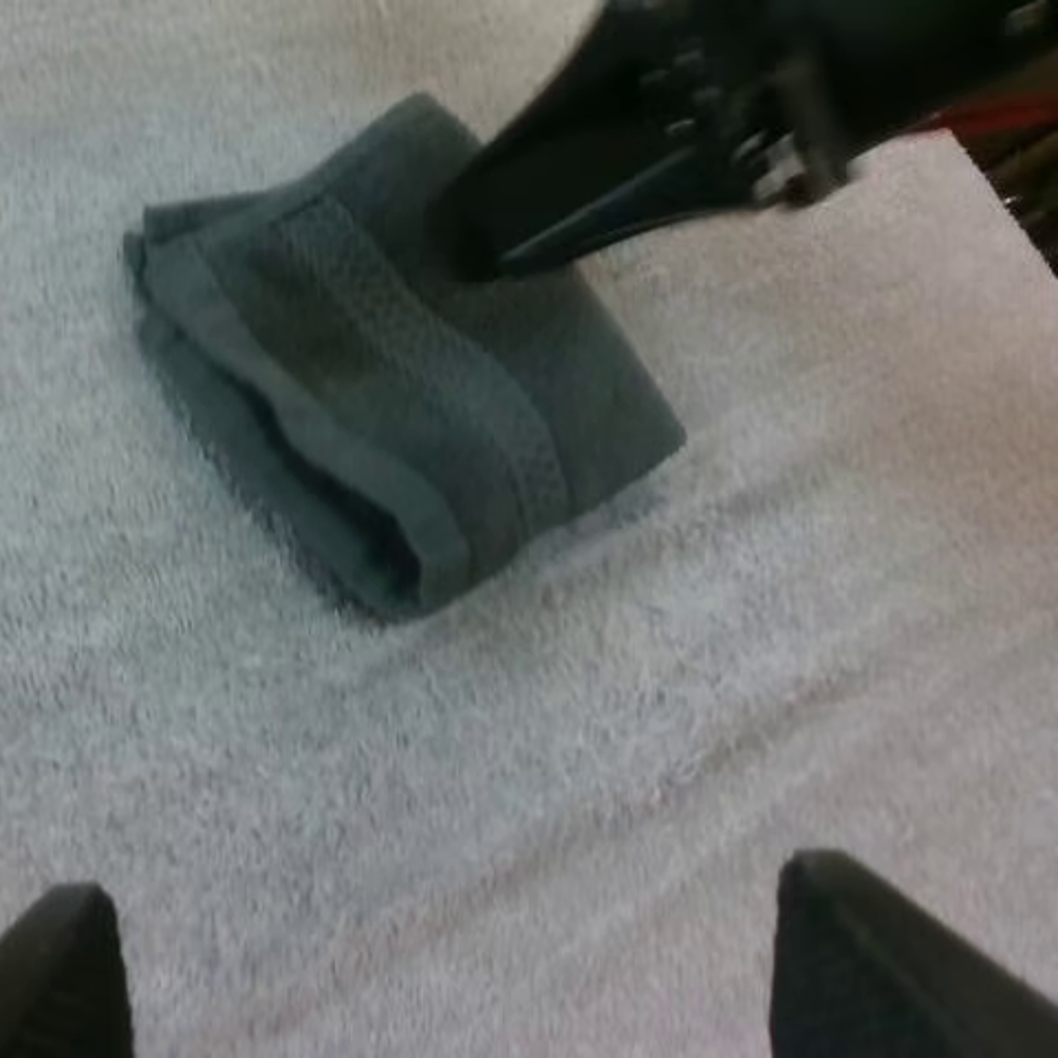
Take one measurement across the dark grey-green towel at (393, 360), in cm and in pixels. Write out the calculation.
True size: about 12.8 cm
Edge pixels: (279, 187), (519, 549)
Size in the image = sqrt((519 - 279)^2 + (549 - 187)^2) = 434 px
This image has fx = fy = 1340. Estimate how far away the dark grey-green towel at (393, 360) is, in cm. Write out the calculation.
Depth = focal length * true size / size in the image = 1340 * 12.8 / 434 = 39.5 cm
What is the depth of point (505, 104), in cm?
46.1
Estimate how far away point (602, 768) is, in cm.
38.0
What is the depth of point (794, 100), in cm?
29.8
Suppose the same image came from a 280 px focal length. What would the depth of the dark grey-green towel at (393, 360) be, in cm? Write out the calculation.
Depth = focal length * true size / size in the image = 280 * 12.8 / 434 = 8.3 cm
